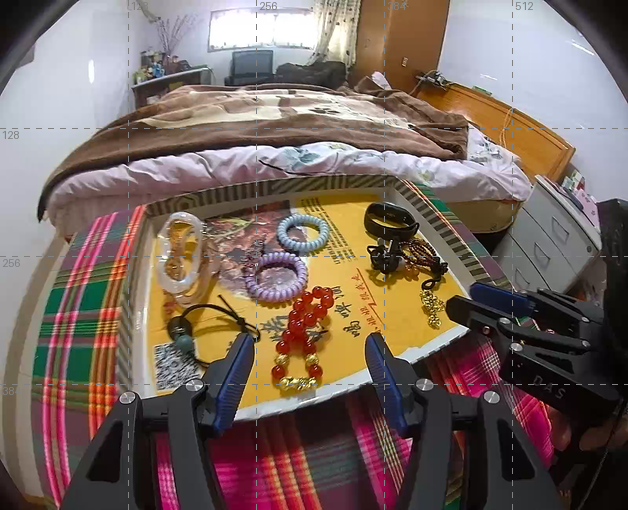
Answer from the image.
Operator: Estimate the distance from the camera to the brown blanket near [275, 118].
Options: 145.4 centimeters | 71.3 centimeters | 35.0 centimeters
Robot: 71.3 centimeters
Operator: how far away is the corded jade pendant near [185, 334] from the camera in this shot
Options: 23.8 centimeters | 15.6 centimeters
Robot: 15.6 centimeters
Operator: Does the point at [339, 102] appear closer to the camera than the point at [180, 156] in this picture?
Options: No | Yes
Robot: No
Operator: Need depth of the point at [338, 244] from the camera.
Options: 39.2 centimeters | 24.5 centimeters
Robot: 24.5 centimeters
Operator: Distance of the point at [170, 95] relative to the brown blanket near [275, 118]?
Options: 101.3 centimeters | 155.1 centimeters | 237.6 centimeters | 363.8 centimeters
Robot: 101.3 centimeters
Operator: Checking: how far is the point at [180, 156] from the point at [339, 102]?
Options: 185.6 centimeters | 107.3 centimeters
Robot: 107.3 centimeters
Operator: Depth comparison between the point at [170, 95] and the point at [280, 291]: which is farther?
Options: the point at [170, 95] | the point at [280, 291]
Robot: the point at [170, 95]
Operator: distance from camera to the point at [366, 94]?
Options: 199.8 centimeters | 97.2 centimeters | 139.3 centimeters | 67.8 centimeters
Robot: 139.3 centimeters
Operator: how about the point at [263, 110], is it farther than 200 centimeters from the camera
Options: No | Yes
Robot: No
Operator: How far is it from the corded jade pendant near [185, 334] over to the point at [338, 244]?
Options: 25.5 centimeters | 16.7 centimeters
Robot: 16.7 centimeters
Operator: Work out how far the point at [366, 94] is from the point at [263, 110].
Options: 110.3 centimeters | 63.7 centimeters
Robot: 110.3 centimeters
